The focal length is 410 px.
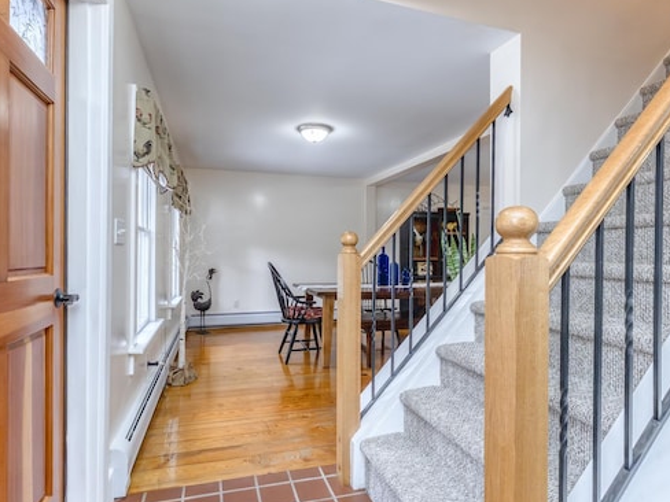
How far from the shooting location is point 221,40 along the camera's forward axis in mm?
2311

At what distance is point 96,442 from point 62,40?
147 centimetres

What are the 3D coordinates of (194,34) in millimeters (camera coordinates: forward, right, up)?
(2252, -778, 1194)

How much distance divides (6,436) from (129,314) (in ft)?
3.54

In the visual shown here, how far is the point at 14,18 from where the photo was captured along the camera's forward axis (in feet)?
3.82

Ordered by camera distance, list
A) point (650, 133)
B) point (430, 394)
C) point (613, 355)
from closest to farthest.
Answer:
point (650, 133) < point (613, 355) < point (430, 394)

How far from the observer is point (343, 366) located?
70.6 inches

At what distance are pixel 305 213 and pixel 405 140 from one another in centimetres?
238

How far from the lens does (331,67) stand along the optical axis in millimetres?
2637

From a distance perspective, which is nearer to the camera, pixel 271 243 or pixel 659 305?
pixel 659 305

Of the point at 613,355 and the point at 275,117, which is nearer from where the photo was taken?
the point at 613,355

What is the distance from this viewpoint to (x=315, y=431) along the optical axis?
7.92 feet

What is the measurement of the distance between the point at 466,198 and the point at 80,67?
662 cm

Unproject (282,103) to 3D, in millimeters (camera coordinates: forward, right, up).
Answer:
(3245, -421, 1174)

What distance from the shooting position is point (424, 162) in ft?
15.9

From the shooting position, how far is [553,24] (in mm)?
2308

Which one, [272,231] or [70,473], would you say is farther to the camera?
[272,231]

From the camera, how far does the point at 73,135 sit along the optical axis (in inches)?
57.9

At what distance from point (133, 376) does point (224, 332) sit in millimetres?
3194

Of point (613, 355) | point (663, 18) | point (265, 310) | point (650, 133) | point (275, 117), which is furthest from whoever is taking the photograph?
point (265, 310)

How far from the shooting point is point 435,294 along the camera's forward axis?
3949 millimetres

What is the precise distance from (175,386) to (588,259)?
2966mm

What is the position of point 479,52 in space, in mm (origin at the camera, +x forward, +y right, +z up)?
(2455, 870, 1192)
